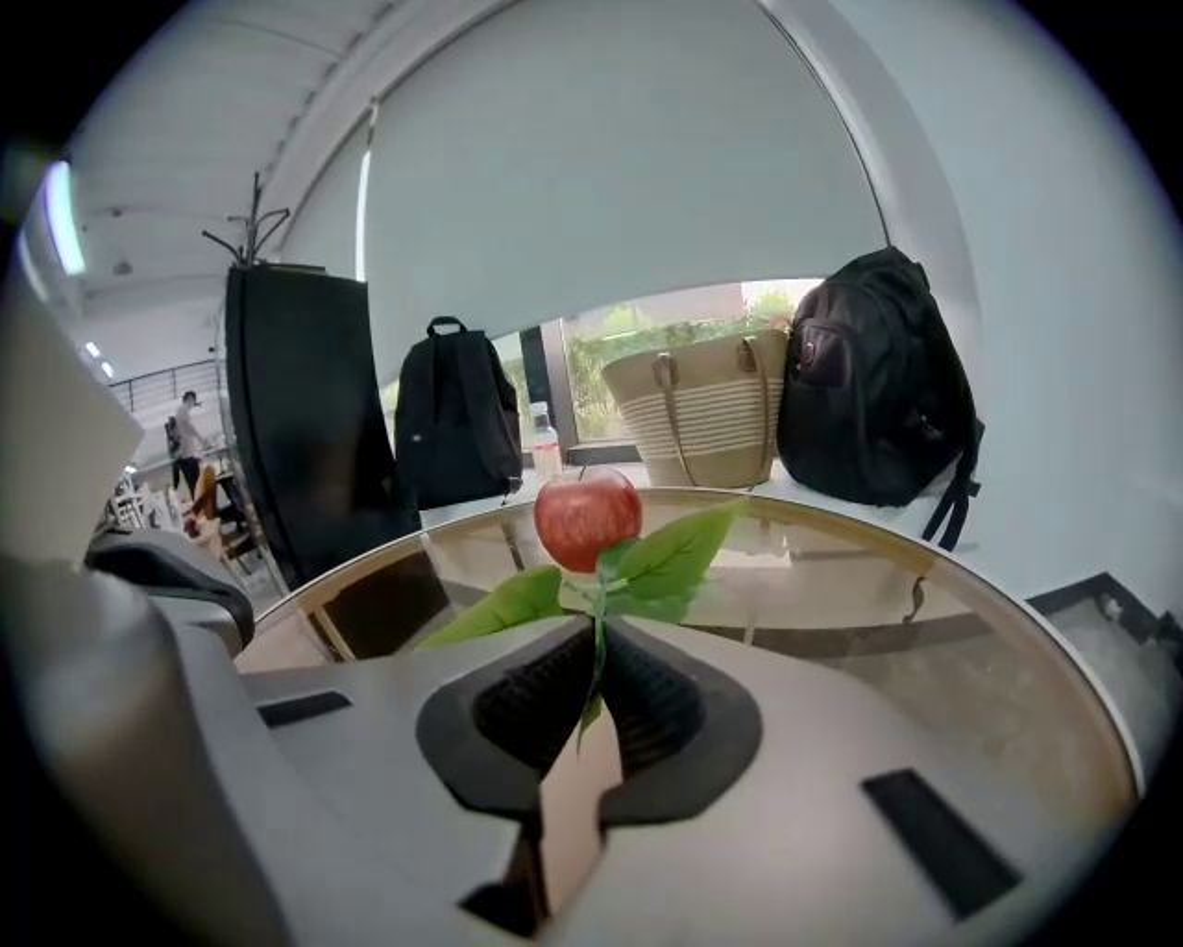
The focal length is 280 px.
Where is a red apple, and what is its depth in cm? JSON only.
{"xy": [588, 516], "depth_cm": 18.6}
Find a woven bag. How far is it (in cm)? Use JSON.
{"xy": [694, 417], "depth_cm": 47.4}
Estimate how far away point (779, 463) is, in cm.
51.6
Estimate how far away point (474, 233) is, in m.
0.666
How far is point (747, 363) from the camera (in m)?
0.435
